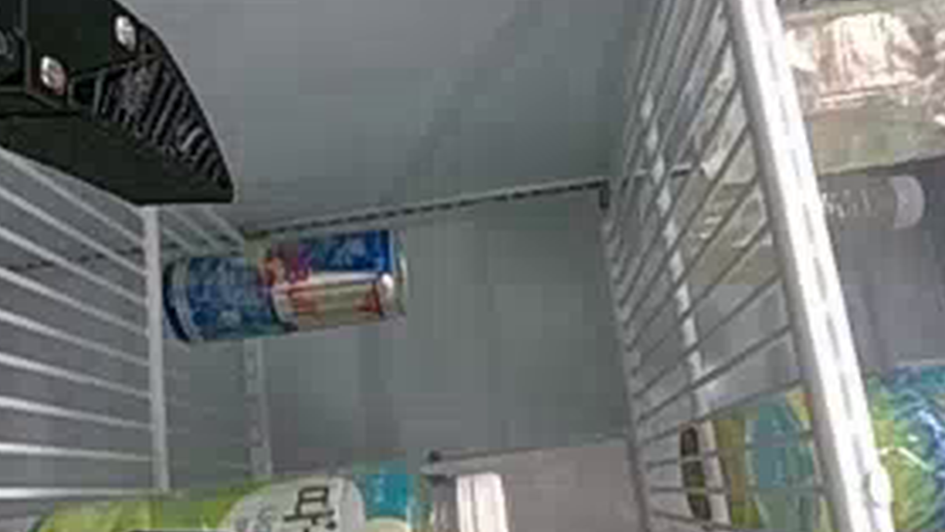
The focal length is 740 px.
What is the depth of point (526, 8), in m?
0.342
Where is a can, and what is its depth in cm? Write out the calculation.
Pixel: (323, 282)
Edges: (163, 303), (405, 272)
Span in pixels = sqrt((405 - 163)^2 + (303 - 272)^2) = 244 px
Real span: about 13.5 cm
Distance from the camera = focal length * real span / span in pixels = 740 * 13.5 / 244 = 40.9 cm
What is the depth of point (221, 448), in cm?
53.0
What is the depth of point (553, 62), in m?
0.390
